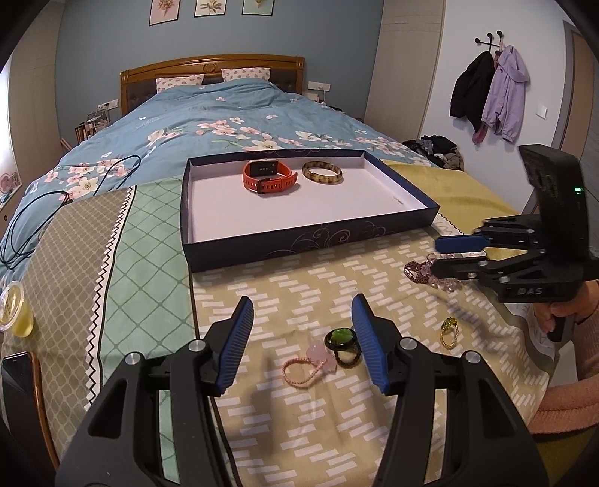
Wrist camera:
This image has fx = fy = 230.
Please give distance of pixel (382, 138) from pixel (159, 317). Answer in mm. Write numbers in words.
One thousand one hundred forty-four millimetres.

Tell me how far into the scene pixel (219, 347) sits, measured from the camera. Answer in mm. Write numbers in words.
Seventy-six millimetres.

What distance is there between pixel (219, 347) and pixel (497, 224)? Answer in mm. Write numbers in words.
Two hundred fifty-eight millimetres.

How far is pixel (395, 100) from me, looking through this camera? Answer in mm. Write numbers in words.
One thousand nine hundred sixteen millimetres.

